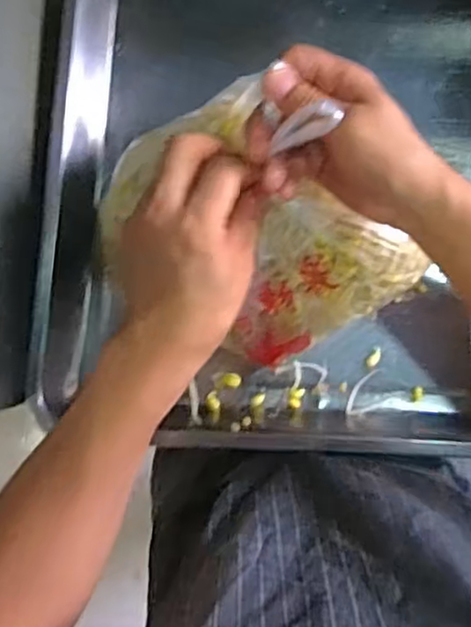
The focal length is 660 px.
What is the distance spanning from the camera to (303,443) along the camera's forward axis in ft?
1.789

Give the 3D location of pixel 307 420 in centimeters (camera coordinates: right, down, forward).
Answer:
(6.1, 8.5, 55.2)

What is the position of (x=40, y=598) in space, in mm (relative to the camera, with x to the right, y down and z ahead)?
(-104, 152, 406)

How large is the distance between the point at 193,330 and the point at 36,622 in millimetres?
181

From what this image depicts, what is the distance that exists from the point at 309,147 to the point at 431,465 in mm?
280

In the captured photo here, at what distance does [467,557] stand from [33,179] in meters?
0.406

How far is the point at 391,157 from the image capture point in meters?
0.341

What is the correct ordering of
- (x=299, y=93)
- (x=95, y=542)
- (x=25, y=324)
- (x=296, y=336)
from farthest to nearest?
(x=25, y=324)
(x=296, y=336)
(x=95, y=542)
(x=299, y=93)

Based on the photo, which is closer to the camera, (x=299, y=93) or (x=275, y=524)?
(x=299, y=93)

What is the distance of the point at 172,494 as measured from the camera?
584mm

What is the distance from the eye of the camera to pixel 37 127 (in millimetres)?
531

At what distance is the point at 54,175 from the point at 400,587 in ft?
1.240

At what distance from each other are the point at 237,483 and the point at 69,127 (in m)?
0.305

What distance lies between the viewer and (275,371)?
553 mm

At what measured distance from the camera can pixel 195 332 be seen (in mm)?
379

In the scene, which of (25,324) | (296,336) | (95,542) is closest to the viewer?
(95,542)

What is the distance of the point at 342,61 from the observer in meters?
0.354

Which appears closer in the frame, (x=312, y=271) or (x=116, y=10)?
(x=312, y=271)

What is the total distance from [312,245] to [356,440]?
195 mm

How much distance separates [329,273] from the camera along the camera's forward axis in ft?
1.423

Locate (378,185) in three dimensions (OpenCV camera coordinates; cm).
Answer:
(8.0, -7.2, 35.4)

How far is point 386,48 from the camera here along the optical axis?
54.6 cm

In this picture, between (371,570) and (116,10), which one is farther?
(116,10)
